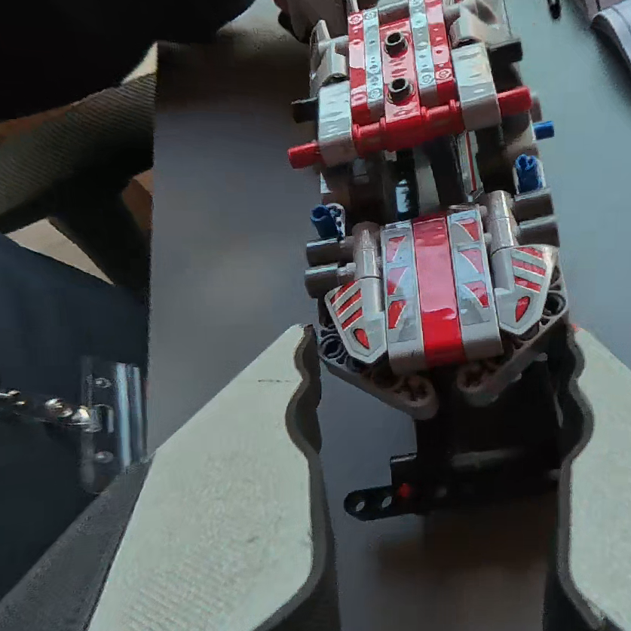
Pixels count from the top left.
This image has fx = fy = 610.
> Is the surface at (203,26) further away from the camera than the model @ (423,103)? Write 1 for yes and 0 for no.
1
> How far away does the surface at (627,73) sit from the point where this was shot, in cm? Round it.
Estimated at 25 centimeters.
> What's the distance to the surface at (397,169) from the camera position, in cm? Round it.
Approximately 16 centimeters.
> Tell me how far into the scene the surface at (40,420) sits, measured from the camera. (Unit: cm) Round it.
The surface at (40,420) sits about 28 centimeters away.
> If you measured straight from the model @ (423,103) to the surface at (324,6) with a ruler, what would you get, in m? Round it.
Straight line: 0.09 meters.
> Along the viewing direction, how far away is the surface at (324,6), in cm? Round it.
Depth: 22 centimeters.
